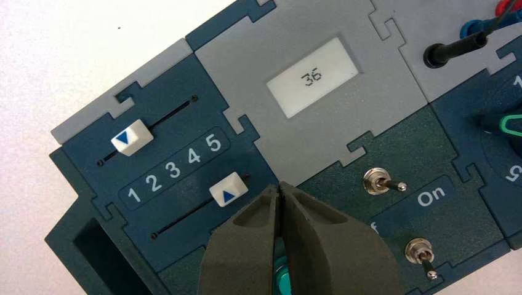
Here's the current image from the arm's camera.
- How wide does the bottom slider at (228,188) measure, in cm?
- The bottom slider at (228,188) has a width of 1.4 centimeters.
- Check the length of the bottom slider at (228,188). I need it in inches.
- The real-world length of the bottom slider at (228,188) comes to approximately 0.8 inches.
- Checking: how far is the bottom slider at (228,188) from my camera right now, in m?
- Relative to the camera, the bottom slider at (228,188) sits at a depth of 0.152 meters.
